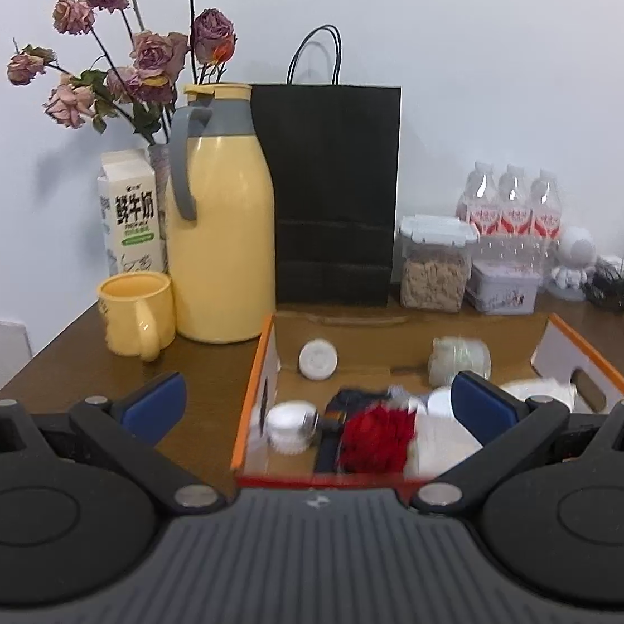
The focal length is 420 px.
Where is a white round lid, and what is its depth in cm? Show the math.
Location: (317, 357)
Edge pixels: (318, 338), (318, 381)
Span in pixels = 381 - 338 = 43 px
Real span ~ 4.5 cm
Distance = focal length * real span / span in pixels = 420 * 4.5 / 43 = 44.0 cm
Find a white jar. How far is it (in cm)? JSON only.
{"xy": [291, 426], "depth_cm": 31.9}
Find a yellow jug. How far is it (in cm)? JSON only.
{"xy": [222, 233], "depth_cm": 46.3}
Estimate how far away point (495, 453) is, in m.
0.071
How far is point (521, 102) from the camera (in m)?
0.628
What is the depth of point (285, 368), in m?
0.444
